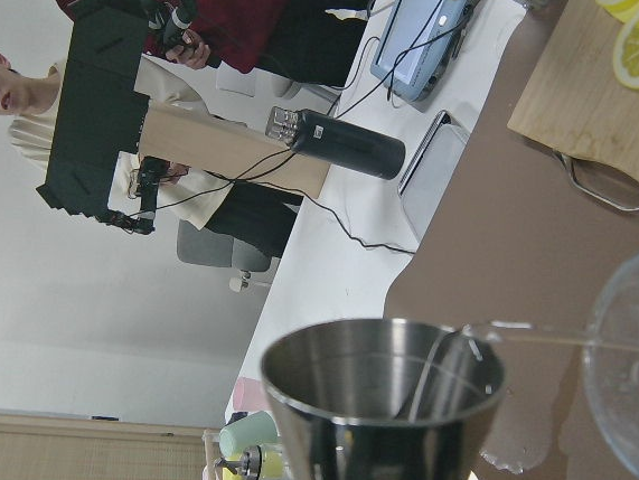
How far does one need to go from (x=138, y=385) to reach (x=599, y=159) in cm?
274.5

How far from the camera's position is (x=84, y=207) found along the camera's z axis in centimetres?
106.2

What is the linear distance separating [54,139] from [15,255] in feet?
5.258

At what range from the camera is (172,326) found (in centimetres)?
266.1

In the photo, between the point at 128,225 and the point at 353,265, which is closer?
the point at 353,265

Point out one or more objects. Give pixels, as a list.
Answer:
- jigger (383,404)

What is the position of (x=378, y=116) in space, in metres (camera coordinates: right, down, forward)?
(0.111, -0.230, 0.974)

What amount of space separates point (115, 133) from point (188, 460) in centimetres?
137.7

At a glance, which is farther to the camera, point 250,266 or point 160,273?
point 160,273

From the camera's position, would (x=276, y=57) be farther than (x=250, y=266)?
No

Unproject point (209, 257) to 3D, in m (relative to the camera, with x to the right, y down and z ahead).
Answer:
(-0.477, 0.078, 2.272)

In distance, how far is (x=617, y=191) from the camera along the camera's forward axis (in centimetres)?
35.6

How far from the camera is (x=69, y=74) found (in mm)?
944

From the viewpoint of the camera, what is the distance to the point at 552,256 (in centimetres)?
39.8

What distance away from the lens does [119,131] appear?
3.315ft

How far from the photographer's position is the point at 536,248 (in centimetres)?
41.5

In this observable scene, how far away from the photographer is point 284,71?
144.5 centimetres

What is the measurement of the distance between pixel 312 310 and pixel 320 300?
1.49 inches
